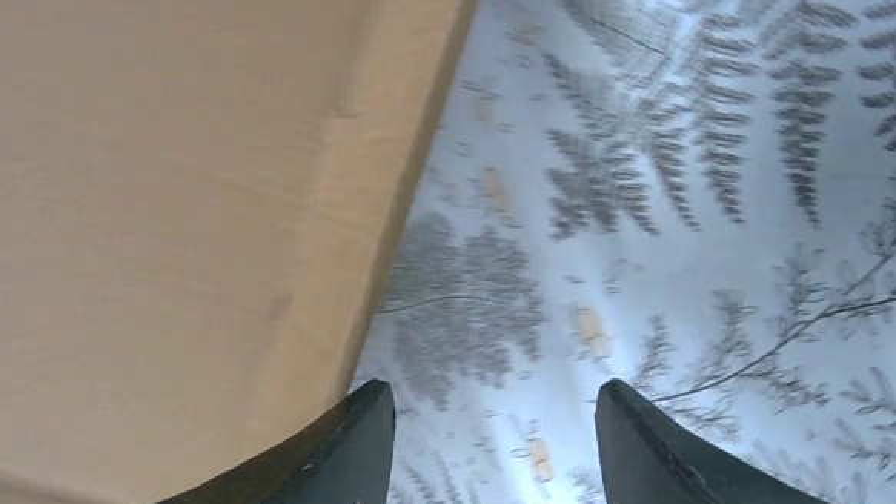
how far left or right do the fingers have to go to be in line with the sheet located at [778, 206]
A rough figure will do.
=> 6 centimetres to the right
In the approach direction, what's the distance between the fingertips and the sheet? A rough figure will do.
=> 3 centimetres
